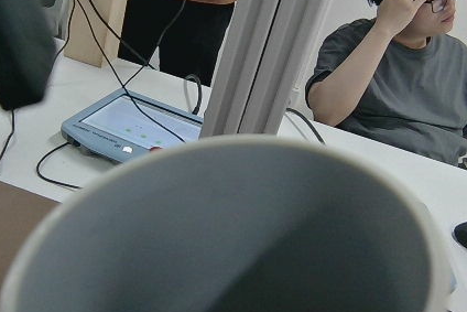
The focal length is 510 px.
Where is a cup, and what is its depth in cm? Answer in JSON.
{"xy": [229, 261], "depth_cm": 14.7}
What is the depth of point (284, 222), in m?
0.141
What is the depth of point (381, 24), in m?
1.252
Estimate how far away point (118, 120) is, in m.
0.878
